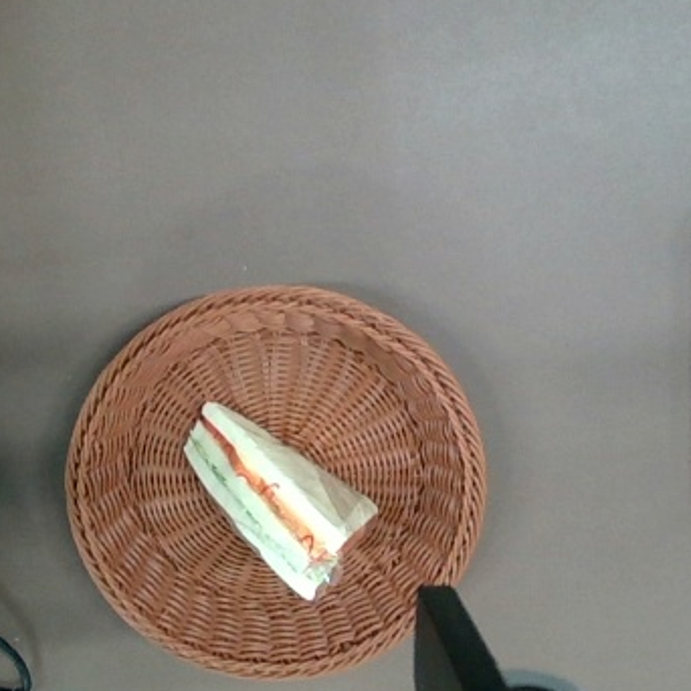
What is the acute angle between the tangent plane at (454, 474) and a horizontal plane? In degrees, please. 60
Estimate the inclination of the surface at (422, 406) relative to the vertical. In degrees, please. 29
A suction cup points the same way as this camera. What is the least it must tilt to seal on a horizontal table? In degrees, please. 13
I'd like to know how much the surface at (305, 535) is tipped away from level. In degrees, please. 40
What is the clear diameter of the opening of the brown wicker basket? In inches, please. 10.8
